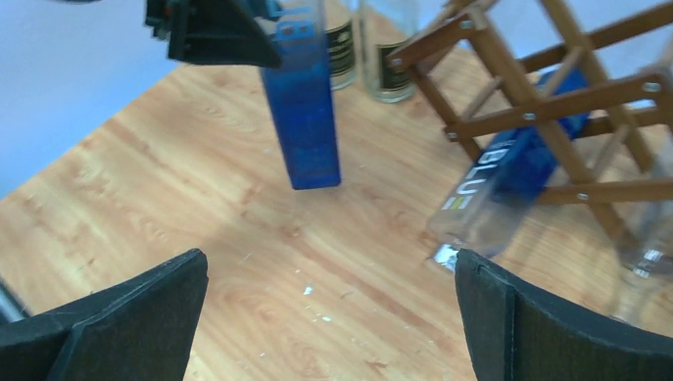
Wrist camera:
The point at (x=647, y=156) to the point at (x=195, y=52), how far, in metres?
The distance of the point at (x=647, y=156) from the point at (x=195, y=52) is about 0.469 m.
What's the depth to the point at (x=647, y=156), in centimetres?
From where the picture was taken, the point at (x=647, y=156) is about 45.1 cm away.
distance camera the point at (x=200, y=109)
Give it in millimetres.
Measured from the camera, the point at (x=200, y=109) is 701 mm away.
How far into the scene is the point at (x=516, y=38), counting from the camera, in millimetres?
The depth of the point at (x=516, y=38) is 660 mm.
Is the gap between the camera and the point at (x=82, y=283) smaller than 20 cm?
No.
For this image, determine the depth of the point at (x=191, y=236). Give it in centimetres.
From the viewpoint of this photo, the point at (x=191, y=236) is 55.6 cm away.
